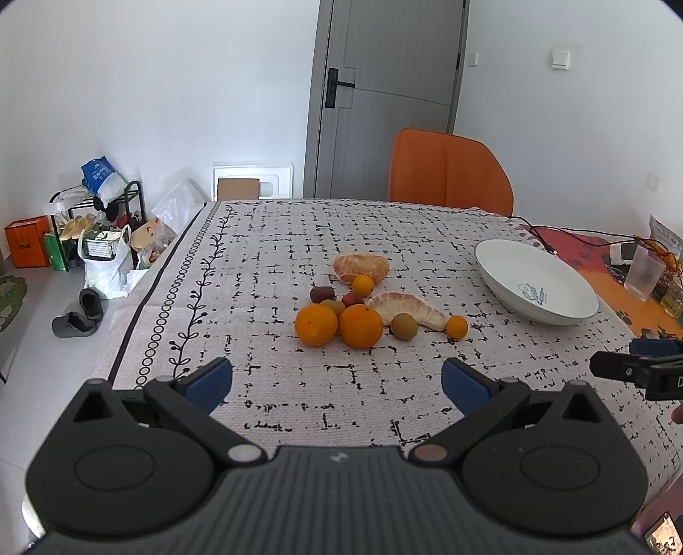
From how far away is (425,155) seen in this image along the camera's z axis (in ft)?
2.863

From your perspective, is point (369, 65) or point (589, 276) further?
point (369, 65)

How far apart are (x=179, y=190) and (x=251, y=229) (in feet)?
4.296

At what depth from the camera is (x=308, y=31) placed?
4.269ft

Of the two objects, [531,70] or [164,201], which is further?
[164,201]

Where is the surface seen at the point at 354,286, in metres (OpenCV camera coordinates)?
(0.017, 0.001, 0.356)

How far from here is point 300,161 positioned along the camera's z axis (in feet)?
5.647

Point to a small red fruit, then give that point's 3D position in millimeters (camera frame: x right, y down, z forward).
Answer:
(352, 300), at (14, 15, 322)

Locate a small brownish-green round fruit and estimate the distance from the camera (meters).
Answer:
[404, 327], 0.300 meters

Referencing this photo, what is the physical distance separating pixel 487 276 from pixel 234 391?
314mm

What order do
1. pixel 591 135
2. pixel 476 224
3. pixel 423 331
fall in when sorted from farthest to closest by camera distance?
pixel 591 135, pixel 476 224, pixel 423 331

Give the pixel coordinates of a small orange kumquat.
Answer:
(457, 327)

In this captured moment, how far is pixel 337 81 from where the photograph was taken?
148.1cm

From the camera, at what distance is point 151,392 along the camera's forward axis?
0.077 meters

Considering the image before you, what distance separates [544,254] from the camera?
0.449m

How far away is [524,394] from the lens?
79 millimetres

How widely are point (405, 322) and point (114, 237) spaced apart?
1.596 metres

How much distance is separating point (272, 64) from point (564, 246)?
1608mm

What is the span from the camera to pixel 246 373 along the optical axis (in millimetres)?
247

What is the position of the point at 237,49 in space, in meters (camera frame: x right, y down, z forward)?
(-0.548, -1.268, 1.294)

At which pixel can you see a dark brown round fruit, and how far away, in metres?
(321, 293), 0.333 metres
